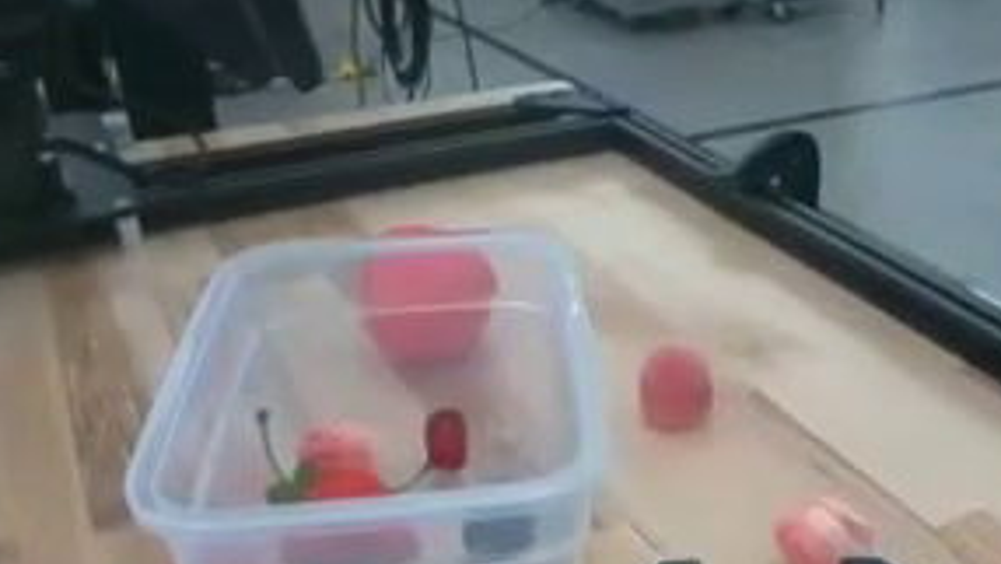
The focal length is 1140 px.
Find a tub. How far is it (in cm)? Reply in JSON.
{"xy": [379, 523], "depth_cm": 27.4}
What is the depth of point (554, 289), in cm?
40.8
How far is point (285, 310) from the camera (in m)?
0.410
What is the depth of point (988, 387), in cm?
49.5
